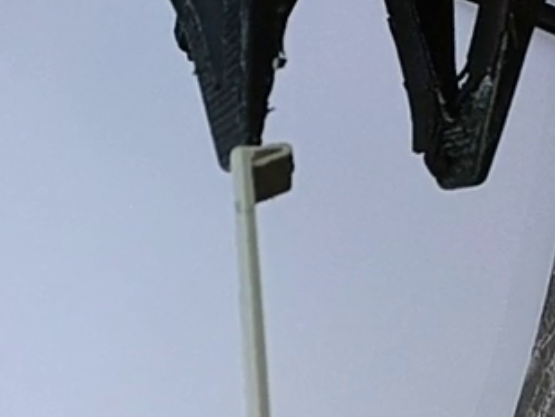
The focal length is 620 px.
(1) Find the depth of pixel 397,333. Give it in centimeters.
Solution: 71.4 cm.
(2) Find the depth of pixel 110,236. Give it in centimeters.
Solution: 73.9 cm.
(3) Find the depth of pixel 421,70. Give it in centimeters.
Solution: 14.3 cm.
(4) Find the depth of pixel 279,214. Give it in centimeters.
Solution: 75.4 cm.
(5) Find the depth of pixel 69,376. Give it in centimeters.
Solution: 69.0 cm.
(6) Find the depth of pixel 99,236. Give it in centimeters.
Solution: 73.7 cm.
